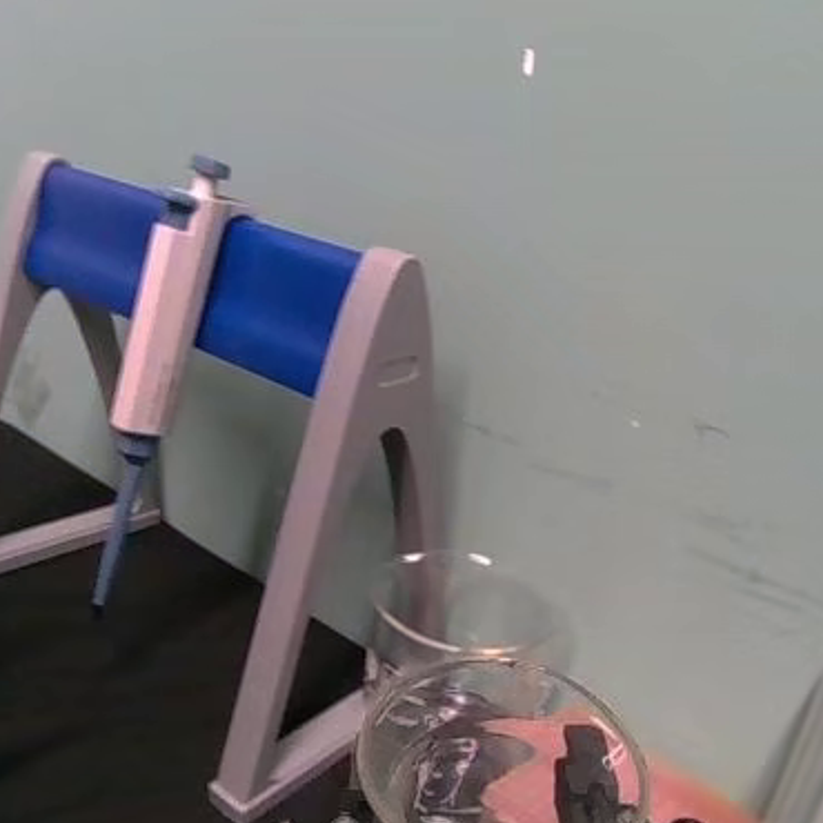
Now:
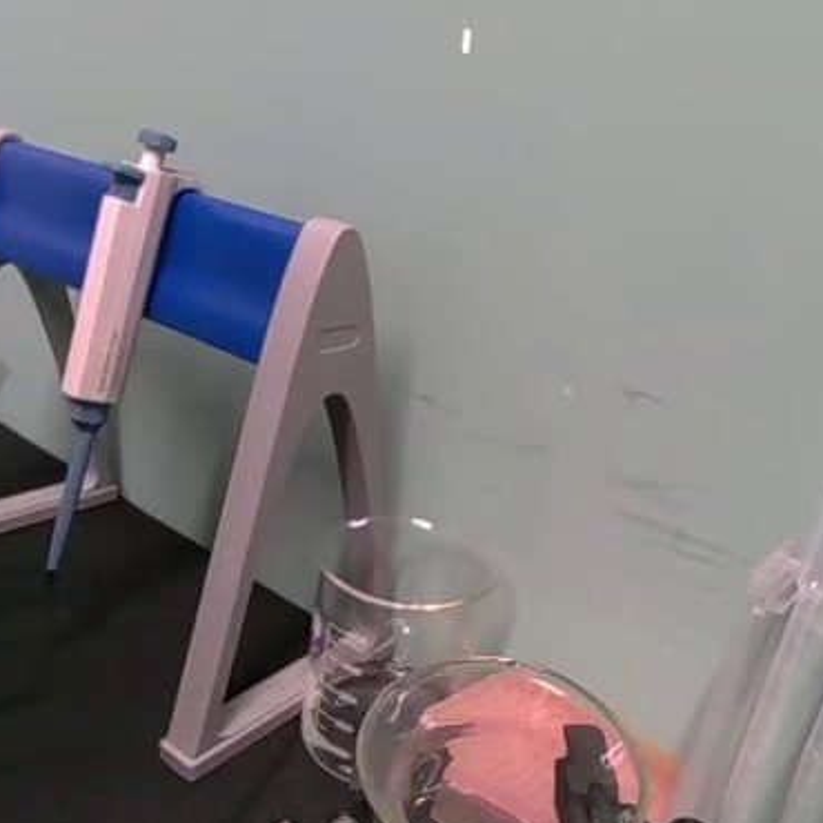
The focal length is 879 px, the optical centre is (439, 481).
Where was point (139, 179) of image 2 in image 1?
[191, 207]
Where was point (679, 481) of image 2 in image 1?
[756, 522]
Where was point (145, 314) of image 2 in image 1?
[196, 344]
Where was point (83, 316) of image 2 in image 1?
[133, 347]
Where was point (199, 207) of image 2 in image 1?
[253, 236]
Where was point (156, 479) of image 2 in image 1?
[199, 502]
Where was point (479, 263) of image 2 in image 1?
[542, 290]
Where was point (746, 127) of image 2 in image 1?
out of view
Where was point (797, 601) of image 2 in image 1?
out of view
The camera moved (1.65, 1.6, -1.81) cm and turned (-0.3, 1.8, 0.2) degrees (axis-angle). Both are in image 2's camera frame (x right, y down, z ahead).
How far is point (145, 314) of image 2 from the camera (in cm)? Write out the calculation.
Match in image 1: (196, 344)
Lens distortion: small
With the camera's turn undone = (196, 344) rotated by (0.3, -1.8, -0.2) degrees = (165, 339)
Disparity in y = 339 - 314 = 25 px
Pixels from centre = 339 - 481 = -142 px
Depth = (focal length * move down - pixels from centre * move ahead) / disparity = (879 * 1.6 - (-142) * (-1.81)) / 25 = (1406.4 - 257.02) / 25 = 1149.38 / 25 = 46.0 cm
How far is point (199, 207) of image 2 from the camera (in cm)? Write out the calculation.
Match in image 1: (253, 236)
Lens distortion: small
With the camera's turn undone = (253, 236) rotated by (0.3, -1.8, -0.2) degrees = (223, 230)
Disparity in x = 223 - 199 = 24 px
Pixels from centre = 223 - 439 = -216 px
Depth = (focal length * move right - pixels from centre * move ahead) / disparity = (879 * 1.65 - (-216) * (-1.81)) / 24 = (1450.35 - 390.96) / 24 = 1059.39 / 24 = 44.1 cm
